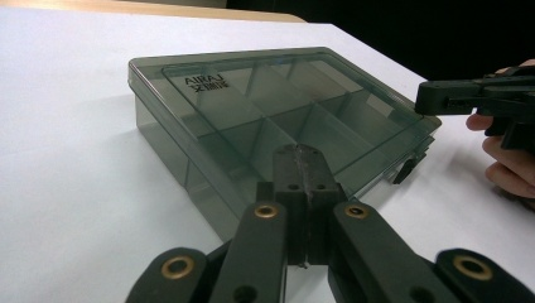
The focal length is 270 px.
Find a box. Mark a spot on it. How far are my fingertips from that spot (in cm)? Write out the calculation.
Where the fingertips would meet: at (290, 169), depth ≈ 11.4 cm
Box: at (229, 105), depth ≈ 15.9 cm
Forward = object depth - fingertip depth = 15.9 - 11.4 = 4.5 cm
Right of the fingertips ≈ -3.2 cm
Down from the fingertips ≈ -3.4 cm
Distance = √(forward² + right² + down²) = √(4.5² + (-3.2)² + (-3.4)²) = 6.5 cm
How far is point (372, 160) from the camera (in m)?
0.157
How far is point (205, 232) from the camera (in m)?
0.139
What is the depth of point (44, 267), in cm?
10.8
